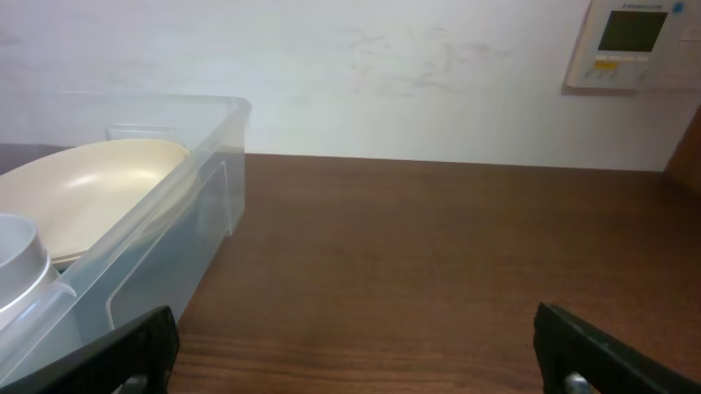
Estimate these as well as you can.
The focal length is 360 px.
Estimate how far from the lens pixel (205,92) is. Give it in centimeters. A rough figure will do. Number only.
58
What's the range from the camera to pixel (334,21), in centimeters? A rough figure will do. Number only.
53
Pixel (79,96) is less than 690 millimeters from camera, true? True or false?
True
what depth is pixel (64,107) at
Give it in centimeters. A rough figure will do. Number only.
42
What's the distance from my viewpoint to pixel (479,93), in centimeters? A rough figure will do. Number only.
57
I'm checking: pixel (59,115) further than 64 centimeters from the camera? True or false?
False
